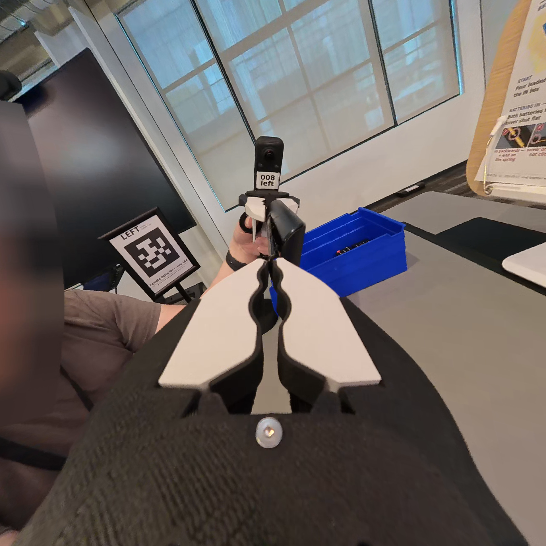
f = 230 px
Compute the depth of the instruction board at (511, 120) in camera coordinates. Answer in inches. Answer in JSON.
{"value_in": 11.6}
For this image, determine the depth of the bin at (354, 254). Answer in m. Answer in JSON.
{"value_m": 0.433}
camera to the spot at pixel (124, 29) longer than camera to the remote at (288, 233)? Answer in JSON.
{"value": true}
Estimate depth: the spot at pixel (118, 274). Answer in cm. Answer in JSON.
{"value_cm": 162.9}
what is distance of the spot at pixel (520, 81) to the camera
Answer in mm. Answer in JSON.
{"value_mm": 280}
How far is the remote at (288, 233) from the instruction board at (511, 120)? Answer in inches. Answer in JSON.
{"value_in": 14.4}
